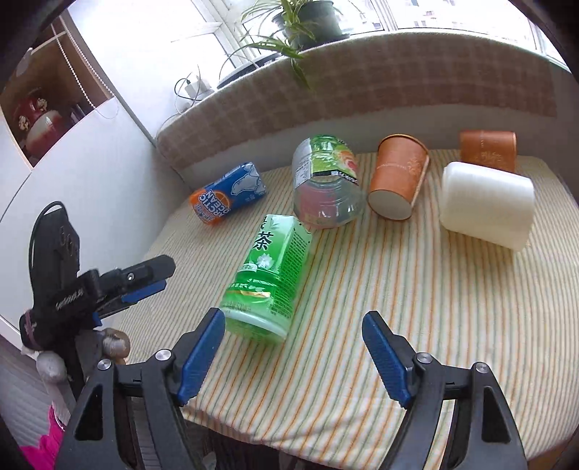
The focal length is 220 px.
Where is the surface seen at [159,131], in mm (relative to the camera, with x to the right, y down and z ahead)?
(-364, -332, 474)

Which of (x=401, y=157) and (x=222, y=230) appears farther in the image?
(x=222, y=230)

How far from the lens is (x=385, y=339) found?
0.273ft

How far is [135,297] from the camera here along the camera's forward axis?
0.134 metres

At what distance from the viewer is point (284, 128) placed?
391mm

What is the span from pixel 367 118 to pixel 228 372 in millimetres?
428

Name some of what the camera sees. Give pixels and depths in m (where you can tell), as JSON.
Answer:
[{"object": "orange paper cup", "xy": [398, 177], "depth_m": 0.200}, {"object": "white cup", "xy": [486, 204]}, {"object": "potted plant", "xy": [289, 32]}, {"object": "striped tablecloth", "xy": [362, 307], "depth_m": 0.193}, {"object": "green tea cup", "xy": [269, 272], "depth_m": 0.191}, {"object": "grey label", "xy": [303, 165], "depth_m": 0.236}]

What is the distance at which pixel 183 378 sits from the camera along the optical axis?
0.062m

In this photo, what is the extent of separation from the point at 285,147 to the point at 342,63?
0.705 feet

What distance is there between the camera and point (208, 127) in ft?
1.391

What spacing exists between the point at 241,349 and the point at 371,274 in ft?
0.507

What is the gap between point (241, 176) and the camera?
33.7cm

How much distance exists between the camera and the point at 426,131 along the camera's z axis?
0.297 m

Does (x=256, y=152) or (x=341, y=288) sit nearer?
(x=341, y=288)

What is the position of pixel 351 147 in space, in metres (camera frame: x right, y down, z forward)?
(0.116, -0.197, 0.381)

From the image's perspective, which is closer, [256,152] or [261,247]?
[261,247]

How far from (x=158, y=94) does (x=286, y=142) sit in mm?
477

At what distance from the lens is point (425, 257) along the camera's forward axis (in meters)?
0.192
